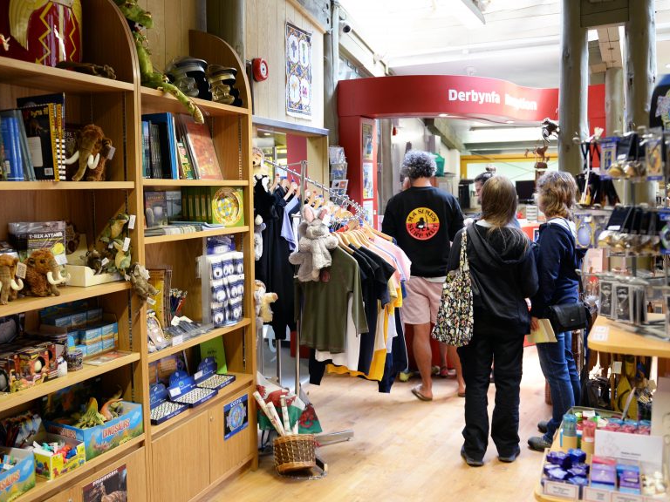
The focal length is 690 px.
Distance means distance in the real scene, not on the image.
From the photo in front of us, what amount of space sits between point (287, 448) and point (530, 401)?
2.13 metres

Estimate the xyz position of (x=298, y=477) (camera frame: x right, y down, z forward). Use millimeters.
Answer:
(-189, 1180, 3584)

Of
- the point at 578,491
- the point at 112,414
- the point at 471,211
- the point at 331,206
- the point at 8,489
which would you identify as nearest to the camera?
the point at 578,491

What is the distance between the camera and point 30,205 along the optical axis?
271 cm

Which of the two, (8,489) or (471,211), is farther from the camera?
(471,211)

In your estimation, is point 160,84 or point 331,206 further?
point 331,206

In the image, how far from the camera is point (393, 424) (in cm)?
439

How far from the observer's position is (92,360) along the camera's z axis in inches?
104

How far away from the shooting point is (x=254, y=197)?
390 cm

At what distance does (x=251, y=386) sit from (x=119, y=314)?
101 centimetres

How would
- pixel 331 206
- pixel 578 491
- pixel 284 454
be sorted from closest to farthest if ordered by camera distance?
pixel 578 491
pixel 284 454
pixel 331 206

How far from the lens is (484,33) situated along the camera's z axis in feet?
31.0

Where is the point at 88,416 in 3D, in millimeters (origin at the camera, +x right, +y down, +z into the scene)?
(-952, 638, 2629)

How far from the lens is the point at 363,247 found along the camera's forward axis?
3.87 meters

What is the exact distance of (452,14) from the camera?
8684mm

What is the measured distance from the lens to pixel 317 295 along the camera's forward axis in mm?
3827

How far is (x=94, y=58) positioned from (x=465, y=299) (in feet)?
6.84

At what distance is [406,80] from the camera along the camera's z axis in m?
6.18

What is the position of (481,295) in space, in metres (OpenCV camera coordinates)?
(0.75, 0.23, 3.55)

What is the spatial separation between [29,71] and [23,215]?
0.65 meters

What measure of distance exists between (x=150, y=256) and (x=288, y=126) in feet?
6.06

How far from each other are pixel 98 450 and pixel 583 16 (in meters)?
4.28

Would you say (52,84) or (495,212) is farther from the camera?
(495,212)
